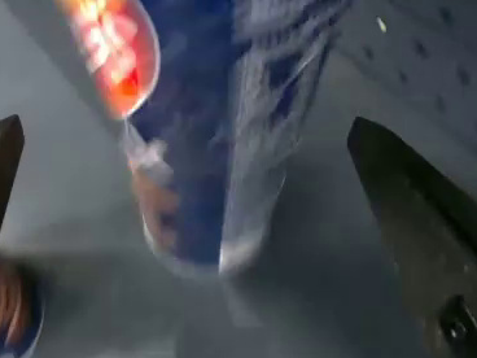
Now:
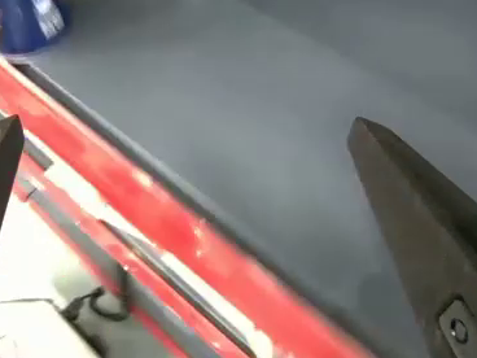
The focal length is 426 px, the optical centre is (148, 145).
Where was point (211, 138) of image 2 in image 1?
out of view
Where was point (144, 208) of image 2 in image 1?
out of view
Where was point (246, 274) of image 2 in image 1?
out of view
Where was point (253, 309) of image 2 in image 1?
out of view
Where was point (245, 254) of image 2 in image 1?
out of view
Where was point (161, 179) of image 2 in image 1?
out of view
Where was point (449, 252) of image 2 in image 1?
on the gripper
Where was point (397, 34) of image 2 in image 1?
out of view
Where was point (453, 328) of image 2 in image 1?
on the gripper
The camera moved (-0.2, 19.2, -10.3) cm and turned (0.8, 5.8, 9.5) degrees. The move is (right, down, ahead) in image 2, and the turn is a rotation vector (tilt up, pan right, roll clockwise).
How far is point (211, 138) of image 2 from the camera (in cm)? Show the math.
Match in image 1: out of view, so can't triangulate
Estimated depth ≈ 24.0 cm
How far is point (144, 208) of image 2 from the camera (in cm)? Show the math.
Match in image 1: out of view, so can't triangulate
Estimated depth ≈ 24.2 cm
